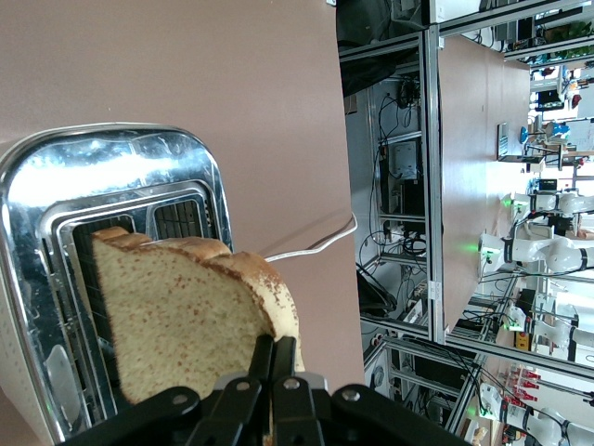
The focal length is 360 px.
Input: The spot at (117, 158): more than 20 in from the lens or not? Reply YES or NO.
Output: NO
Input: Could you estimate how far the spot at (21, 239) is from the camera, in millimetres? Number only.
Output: 186
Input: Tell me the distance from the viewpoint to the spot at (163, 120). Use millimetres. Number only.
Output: 439
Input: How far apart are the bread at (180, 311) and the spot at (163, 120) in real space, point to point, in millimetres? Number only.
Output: 328
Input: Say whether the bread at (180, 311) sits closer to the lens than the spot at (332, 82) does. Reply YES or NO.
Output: YES
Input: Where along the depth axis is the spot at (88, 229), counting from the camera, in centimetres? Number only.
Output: 22.0
